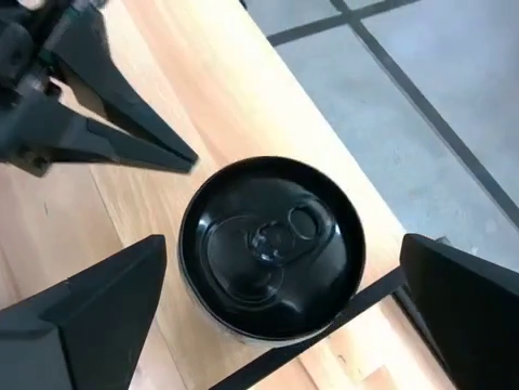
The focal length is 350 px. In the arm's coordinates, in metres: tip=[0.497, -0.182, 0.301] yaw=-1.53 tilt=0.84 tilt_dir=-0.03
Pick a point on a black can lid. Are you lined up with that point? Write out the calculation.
Black can lid: pixel (271, 244)
Where the gripper would land, going straight down: (280, 276)
Error right in the image ≈ -0.004 m
Error up in the image ≈ 0.012 m
Image right, in the arm's axes = (cos(yaw), sin(yaw)) = (cos(-1.53), sin(-1.53)) = (0.041, -0.999)
Image up, in the arm's axes = (-sin(yaw), cos(yaw)) = (0.999, 0.041)
Move = error right · image right + error up · image up = -0.004 · (0.041, -0.999) + 0.012 · (0.999, 0.041) = (0.012, 0.004) m
Goal = tip + move = (0.497, -0.182) + (0.012, 0.004) = (0.509, -0.178) m
Distance to move = √(0.012² + 0.004²) = 0.013 m
Lined up (within 0.02 m)? 0.013 < 0.02, so yes
